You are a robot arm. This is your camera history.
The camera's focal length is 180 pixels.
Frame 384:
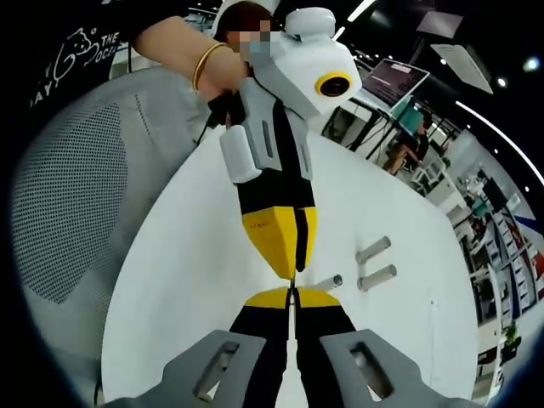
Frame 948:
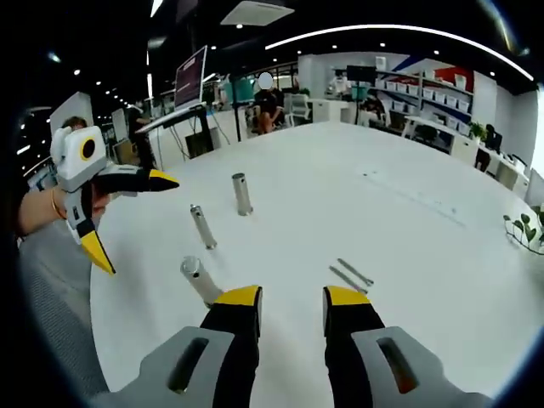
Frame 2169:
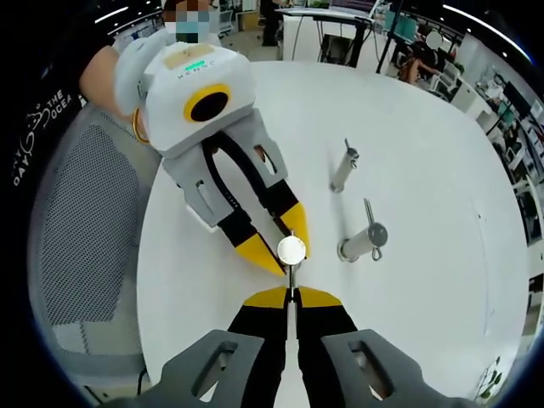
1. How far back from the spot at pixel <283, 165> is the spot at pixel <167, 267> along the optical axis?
2.9 centimeters
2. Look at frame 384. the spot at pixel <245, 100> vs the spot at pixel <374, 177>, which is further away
The spot at pixel <374, 177>
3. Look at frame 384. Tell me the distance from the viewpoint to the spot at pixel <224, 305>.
16.5 centimeters
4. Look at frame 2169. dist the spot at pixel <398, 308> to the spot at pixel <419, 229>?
10.8 centimeters
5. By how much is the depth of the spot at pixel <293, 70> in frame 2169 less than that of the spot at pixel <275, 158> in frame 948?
12.4 centimeters
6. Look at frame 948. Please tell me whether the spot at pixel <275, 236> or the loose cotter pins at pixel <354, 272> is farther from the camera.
The spot at pixel <275, 236>
